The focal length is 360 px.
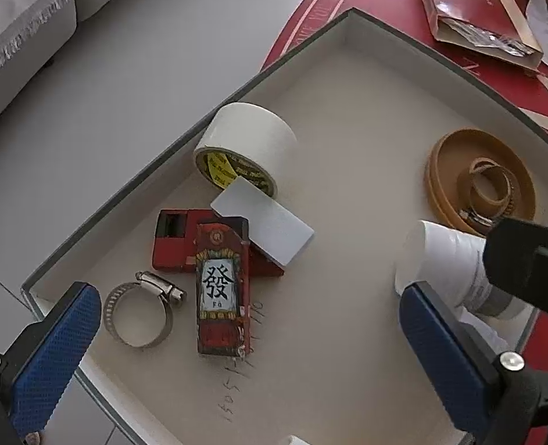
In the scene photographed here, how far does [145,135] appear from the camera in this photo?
75.5cm

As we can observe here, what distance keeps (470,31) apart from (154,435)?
369mm

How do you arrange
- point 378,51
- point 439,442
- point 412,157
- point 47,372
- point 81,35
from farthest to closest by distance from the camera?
point 81,35 → point 378,51 → point 412,157 → point 439,442 → point 47,372

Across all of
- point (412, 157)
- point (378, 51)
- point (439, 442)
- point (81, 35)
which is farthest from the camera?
point (81, 35)

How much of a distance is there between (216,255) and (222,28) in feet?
3.121

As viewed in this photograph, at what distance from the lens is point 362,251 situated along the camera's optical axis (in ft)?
0.627

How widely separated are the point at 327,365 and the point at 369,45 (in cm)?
22.3

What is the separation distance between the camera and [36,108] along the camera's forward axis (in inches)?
30.60

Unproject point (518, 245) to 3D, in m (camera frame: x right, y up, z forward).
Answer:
(0.060, -0.007, 0.072)

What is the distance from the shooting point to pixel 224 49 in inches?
34.47

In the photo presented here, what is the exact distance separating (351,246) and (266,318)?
0.060 meters

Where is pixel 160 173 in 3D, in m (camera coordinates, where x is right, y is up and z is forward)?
(-0.060, 0.025, 0.180)

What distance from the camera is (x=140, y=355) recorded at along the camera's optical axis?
166mm

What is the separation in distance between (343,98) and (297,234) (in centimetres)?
11.7

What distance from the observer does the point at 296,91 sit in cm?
23.4

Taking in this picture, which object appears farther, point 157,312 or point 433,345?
point 157,312

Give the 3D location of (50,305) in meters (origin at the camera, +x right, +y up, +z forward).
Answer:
(-0.119, -0.048, 0.163)

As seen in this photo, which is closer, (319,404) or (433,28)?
(319,404)

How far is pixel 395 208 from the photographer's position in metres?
0.201

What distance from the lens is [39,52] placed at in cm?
61.3

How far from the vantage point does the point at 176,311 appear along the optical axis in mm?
175

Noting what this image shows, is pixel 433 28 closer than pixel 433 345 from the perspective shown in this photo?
No

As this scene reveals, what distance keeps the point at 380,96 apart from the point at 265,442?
9.01 inches
